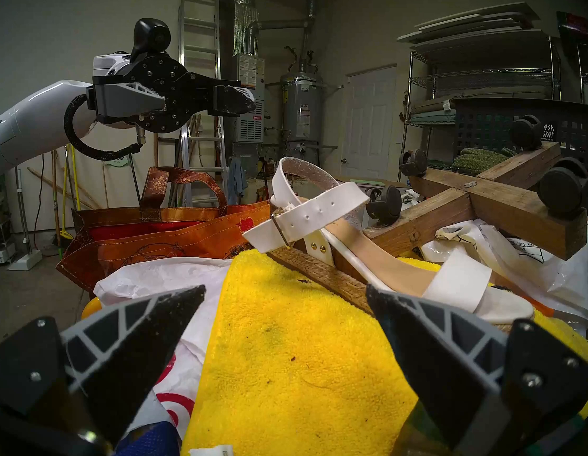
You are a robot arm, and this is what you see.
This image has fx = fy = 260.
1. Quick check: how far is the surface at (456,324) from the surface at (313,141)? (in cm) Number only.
370.6
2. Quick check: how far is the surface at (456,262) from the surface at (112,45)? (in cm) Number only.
317.5
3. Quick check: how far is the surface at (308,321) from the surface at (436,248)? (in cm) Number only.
23.0
